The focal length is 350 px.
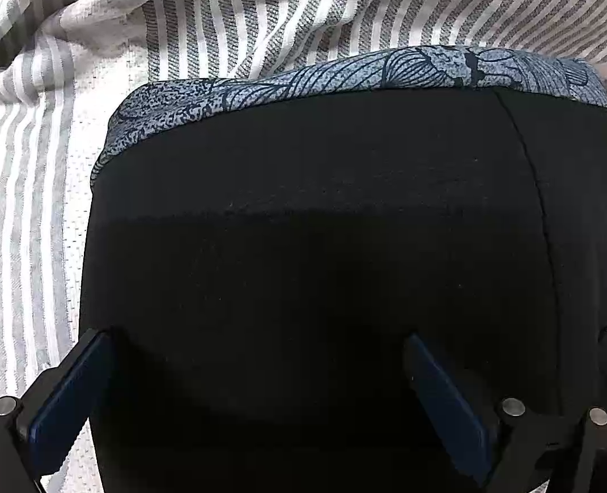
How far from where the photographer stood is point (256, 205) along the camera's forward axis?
0.106 metres

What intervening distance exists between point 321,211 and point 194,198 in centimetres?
4.1

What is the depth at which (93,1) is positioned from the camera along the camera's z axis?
121 mm

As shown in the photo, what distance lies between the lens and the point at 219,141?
110mm

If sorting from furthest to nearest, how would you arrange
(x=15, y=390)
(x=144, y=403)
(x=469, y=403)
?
(x=15, y=390), (x=144, y=403), (x=469, y=403)

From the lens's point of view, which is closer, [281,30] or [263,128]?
[263,128]

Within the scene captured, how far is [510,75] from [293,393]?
0.466 feet

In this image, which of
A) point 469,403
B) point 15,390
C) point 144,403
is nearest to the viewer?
point 469,403

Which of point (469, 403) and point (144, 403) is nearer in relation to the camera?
point (469, 403)

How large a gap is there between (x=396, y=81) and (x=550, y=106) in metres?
0.074

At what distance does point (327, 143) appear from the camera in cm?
10.9

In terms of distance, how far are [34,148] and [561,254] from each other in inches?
10.46

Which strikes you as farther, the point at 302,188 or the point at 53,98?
the point at 53,98

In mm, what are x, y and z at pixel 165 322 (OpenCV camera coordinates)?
(-42, 24, 101)

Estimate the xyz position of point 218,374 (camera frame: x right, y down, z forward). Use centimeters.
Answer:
(-2.4, 3.8, 9.8)

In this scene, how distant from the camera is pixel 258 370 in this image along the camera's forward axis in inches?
3.85

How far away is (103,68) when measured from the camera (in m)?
0.171

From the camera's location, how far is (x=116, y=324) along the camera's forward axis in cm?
10.2

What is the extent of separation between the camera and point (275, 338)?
10.0cm

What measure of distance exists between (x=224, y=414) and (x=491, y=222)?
0.103 metres

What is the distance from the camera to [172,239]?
10.6 centimetres

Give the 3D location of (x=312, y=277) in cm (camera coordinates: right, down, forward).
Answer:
(0.3, 0.9, 10.3)

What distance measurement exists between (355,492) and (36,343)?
162mm
